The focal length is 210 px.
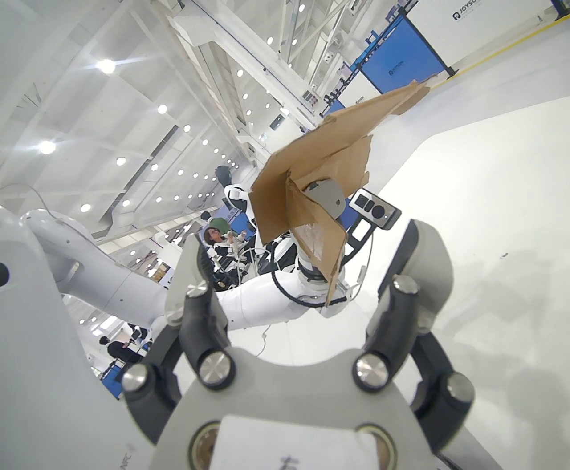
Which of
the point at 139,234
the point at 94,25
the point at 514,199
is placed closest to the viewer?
the point at 514,199

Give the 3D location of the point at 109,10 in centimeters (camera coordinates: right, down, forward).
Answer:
(-253.5, -306.6, 259.8)

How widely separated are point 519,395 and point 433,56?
14.481 feet

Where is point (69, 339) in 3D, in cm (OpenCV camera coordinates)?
(-27.2, 13.5, 24.1)

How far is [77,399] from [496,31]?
13.634 ft

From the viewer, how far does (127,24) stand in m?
2.949

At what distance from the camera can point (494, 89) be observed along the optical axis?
2.001 metres

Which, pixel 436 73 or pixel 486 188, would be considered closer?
pixel 486 188

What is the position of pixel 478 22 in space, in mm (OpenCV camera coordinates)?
(2222, -2450, 2268)

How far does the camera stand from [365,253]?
0.581m

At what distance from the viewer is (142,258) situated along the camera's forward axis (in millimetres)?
5970

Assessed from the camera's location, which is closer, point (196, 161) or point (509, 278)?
point (509, 278)

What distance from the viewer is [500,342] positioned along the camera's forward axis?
24.2 cm

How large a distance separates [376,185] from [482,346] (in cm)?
266.8

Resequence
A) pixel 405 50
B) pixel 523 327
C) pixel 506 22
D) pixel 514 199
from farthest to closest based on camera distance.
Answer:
pixel 405 50, pixel 506 22, pixel 514 199, pixel 523 327

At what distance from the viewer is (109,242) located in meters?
5.397

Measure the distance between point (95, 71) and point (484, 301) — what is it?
5.009 m

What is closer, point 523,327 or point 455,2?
point 523,327

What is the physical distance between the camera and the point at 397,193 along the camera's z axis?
674 mm

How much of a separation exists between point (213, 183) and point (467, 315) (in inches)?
281.83

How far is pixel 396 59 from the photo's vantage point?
3507 mm

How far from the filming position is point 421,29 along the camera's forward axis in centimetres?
282.0

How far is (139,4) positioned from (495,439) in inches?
202.78
